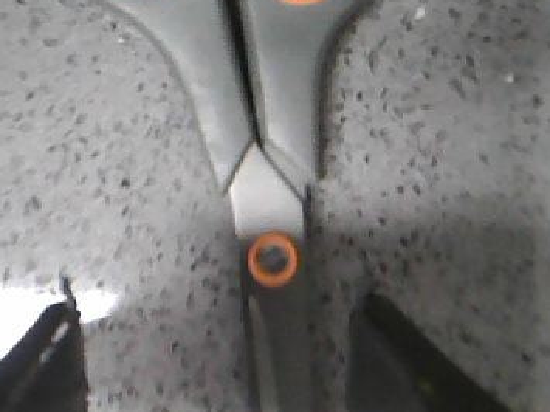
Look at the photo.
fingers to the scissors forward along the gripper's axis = 6 cm
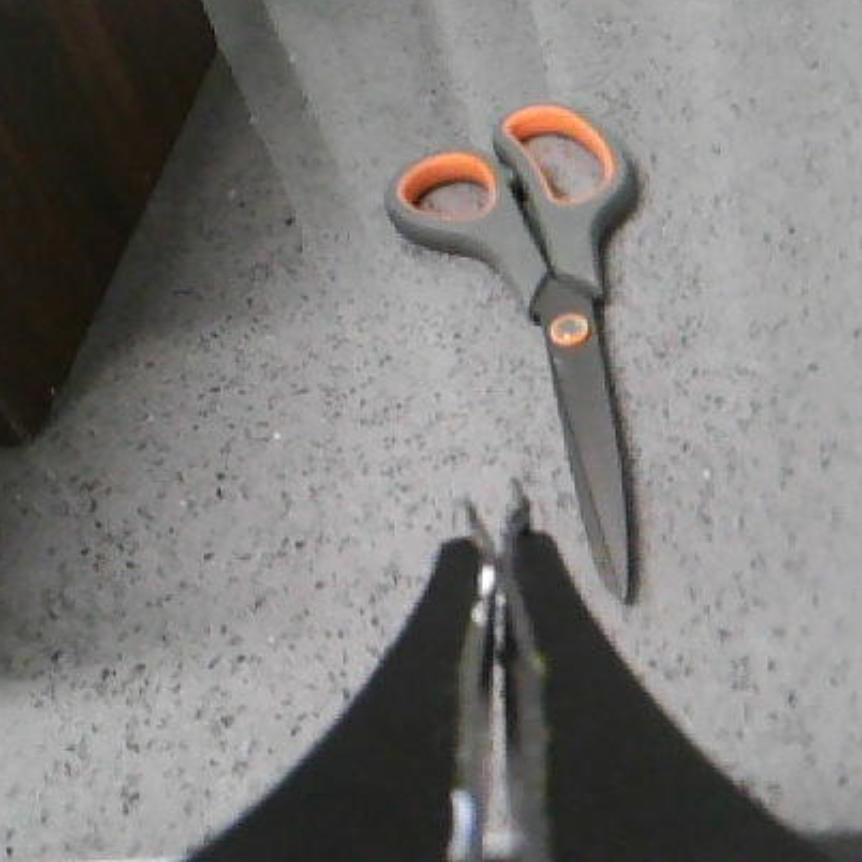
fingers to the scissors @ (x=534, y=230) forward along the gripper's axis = 22 cm
